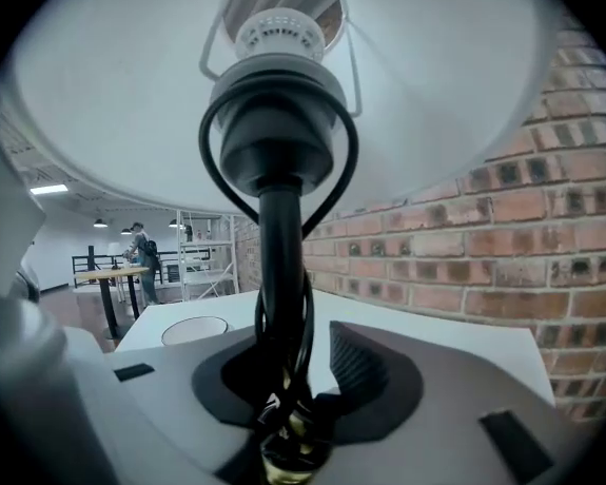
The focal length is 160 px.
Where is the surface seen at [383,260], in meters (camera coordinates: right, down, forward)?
(0.210, 0.048, 0.389)

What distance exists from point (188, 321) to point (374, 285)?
424 millimetres

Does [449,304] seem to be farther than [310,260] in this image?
No

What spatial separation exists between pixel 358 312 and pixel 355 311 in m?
0.010

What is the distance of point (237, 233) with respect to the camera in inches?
66.64

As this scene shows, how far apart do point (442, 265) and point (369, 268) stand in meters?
0.189

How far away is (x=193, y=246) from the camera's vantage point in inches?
60.64

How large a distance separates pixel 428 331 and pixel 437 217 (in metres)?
0.234

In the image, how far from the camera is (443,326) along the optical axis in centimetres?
23.5

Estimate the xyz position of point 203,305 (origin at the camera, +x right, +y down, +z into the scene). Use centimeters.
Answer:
(-32.7, 20.6, 45.6)

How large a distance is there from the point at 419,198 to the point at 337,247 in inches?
11.29

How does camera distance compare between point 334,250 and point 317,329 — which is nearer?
point 317,329

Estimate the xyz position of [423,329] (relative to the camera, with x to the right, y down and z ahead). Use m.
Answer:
(0.239, 0.174, 0.247)

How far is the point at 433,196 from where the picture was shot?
27.9 cm

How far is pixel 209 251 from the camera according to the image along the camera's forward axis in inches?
113.44

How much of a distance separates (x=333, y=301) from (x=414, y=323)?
248mm

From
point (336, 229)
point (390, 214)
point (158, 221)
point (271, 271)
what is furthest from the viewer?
point (158, 221)

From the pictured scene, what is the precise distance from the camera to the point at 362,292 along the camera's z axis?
0.443 meters

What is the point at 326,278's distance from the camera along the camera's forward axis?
57.0 centimetres

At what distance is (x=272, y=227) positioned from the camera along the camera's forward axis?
2.88 inches

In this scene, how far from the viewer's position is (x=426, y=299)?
294mm

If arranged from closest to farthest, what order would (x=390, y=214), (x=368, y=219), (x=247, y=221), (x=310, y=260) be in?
(x=390, y=214), (x=368, y=219), (x=310, y=260), (x=247, y=221)
